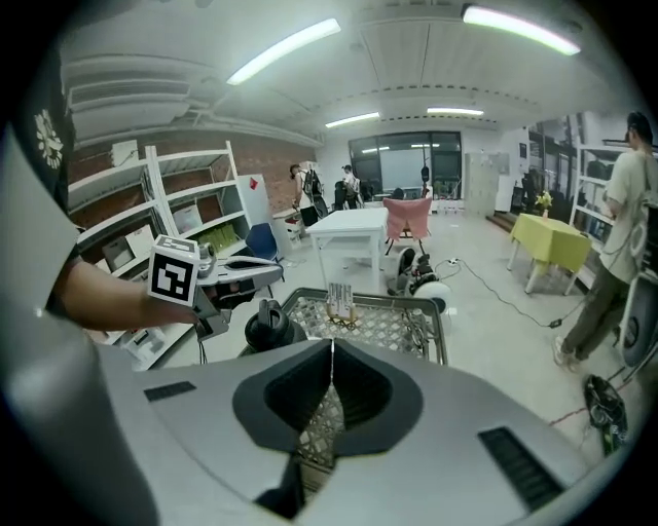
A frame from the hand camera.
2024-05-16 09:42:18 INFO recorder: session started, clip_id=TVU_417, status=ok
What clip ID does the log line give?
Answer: The clip ID is TVU_417.
Find the real distance, not the image one, between the point at (344, 274) and the point at (448, 141). Tell me briefly.
Answer: Estimated: 4.90 meters.
Is the camera more than 0.5 meters away from the point @ (269, 328)?
Answer: No.
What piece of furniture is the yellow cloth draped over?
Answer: A table.
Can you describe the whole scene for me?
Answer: This is a wide fisheye view of a bright indoor room with long ceiling lights, a brick wall and white shelves on the left. A white table, a pink chair and a table with a yellow cloth stand on the pale floor, and a few people are around the room. In the foreground are dark gripper jaws, with a basket just beyond them and someone's arm on the left.
